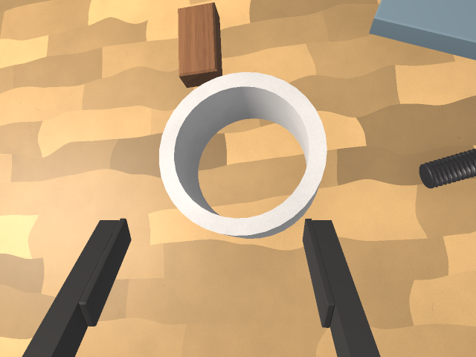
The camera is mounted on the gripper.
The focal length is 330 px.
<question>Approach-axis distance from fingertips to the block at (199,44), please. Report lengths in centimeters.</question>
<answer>15.3 centimeters forward.</answer>
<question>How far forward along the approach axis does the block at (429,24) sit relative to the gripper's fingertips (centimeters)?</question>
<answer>Roughly 13.6 centimeters ahead of the tips.</answer>
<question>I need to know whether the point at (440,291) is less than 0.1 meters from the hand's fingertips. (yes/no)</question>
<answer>no</answer>
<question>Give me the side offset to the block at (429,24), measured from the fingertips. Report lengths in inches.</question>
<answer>5.1 inches right, roughly.</answer>
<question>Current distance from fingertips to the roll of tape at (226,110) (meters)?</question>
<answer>It measures 0.113 meters.</answer>
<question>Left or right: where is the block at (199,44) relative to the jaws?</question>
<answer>It's left for the block at (199,44).</answer>
